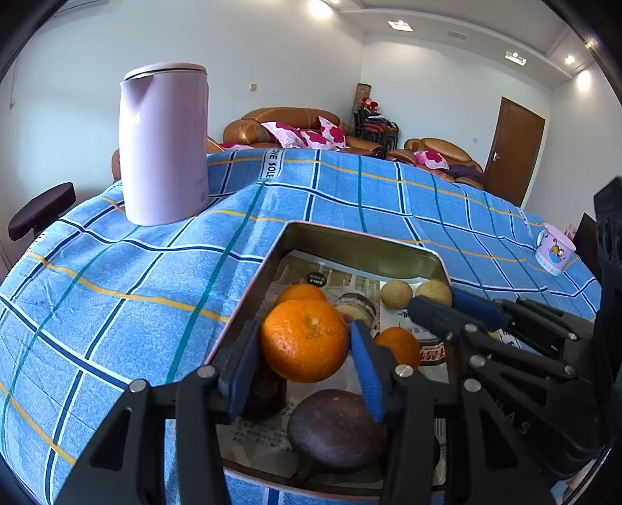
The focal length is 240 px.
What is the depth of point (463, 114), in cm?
265.4
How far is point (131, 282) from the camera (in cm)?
18.7
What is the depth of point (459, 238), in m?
0.333
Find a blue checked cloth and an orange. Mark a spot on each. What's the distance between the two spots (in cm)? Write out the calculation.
Blue checked cloth: pixel (109, 302), depth ≈ 16.0 cm
Orange: pixel (303, 337), depth ≈ 10.3 cm
Offset in the image plane ≈ 17.7 cm
Depth offset = 16.0 − 10.3 = 5.7 cm
Distance = √(offset in the image plane² + depth offset²) = √(17.7² + 5.7²) = 18.6 cm
